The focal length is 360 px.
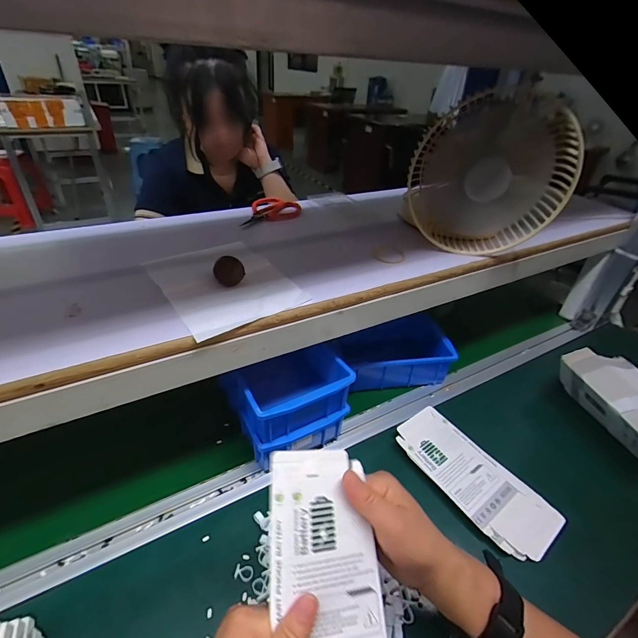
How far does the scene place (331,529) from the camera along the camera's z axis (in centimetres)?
28.3

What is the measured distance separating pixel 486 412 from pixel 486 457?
0.23 metres

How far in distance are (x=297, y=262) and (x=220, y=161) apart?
22.02 inches

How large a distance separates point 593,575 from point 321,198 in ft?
2.16

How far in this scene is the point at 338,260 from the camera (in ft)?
1.62

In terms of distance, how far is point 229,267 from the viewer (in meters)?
0.39

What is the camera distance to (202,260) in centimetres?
44.4

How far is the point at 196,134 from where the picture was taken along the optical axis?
81.7cm

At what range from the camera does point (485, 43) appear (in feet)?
2.32

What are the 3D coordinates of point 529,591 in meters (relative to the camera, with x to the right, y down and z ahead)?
(0.287, 0.371, 0.491)

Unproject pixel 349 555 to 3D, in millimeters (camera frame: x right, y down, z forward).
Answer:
(24, 185, 281)

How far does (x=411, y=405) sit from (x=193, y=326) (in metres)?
0.39

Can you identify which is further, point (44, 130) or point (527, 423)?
point (44, 130)

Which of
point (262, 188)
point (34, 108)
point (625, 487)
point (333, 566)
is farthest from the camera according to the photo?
point (34, 108)

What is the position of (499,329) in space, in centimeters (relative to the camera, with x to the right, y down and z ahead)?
(51.7, 2.9, 103.2)

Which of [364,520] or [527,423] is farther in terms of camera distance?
[527,423]

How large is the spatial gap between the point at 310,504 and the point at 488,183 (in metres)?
0.42

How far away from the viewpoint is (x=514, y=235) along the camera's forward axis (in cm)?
50.4

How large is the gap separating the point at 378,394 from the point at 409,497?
0.29 m

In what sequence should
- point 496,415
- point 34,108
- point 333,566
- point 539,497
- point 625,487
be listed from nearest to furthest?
point 333,566
point 539,497
point 625,487
point 496,415
point 34,108

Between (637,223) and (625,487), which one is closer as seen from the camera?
(625,487)

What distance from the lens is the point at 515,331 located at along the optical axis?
38.71 inches

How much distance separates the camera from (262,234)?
20.72 inches
